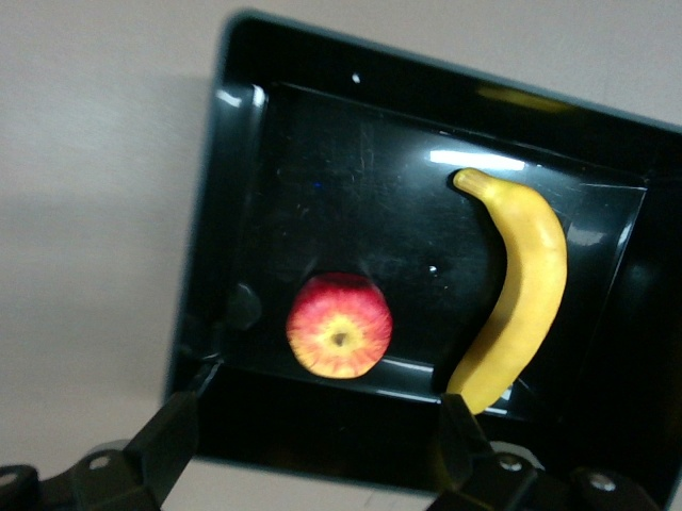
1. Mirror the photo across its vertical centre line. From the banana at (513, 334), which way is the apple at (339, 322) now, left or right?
Right.
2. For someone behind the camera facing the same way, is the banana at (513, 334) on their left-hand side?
No.
